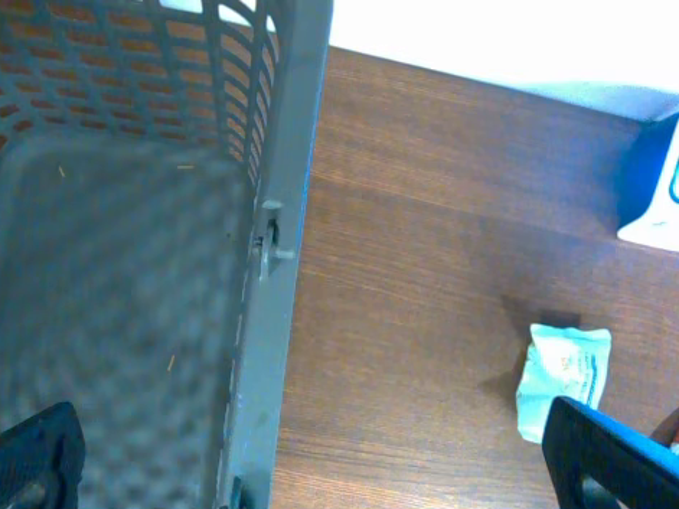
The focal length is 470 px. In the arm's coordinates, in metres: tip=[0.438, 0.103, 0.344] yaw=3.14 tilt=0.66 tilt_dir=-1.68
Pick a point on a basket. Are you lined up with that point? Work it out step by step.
Basket: pixel (87, 129)
Where the gripper would land if it went straight down: (283, 370)
Gap right in the picture ≈ -0.189 m
Gap up in the picture ≈ 0.218 m
Picture right, in the arm's axes = (cos(yaw), sin(yaw)) = (cos(3.14), sin(3.14)) = (-1.000, 0.002)
Picture up, in the arm's axes = (-sin(yaw), cos(yaw)) = (-0.002, -1.000)
Move = gap right × picture right + gap up × picture up = -0.189 × (-1.000, 0.002) + 0.218 × (-0.002, -1.000) = (0.189, -0.218) m
Target = tip + move = (0.438, 0.103) + (0.189, -0.218) = (0.627, -0.115) m
Length of the move = √(0.189² + (-0.218)²) = 0.289 m
Lined up (within 0.02 m)? 0.289 ≥ 0.02, so no
